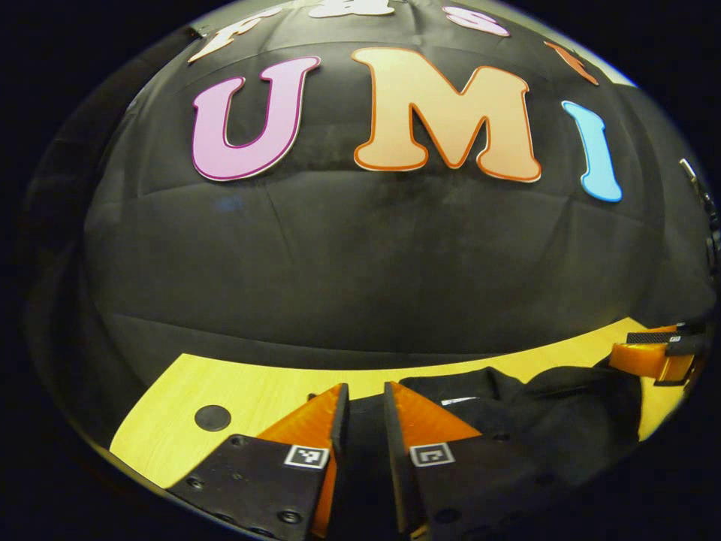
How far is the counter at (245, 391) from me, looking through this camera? ~241 mm
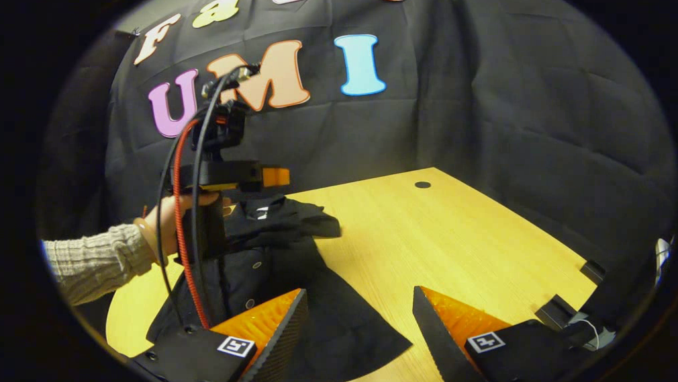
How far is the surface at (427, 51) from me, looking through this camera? ~661 mm
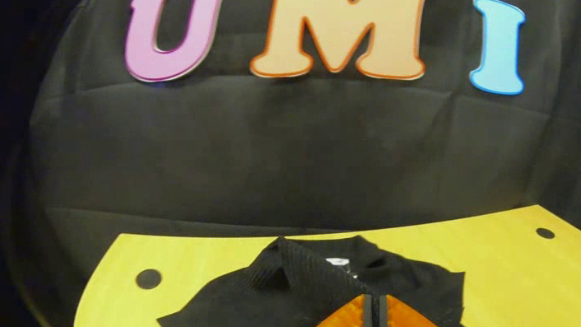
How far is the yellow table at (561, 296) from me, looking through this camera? ~185 mm
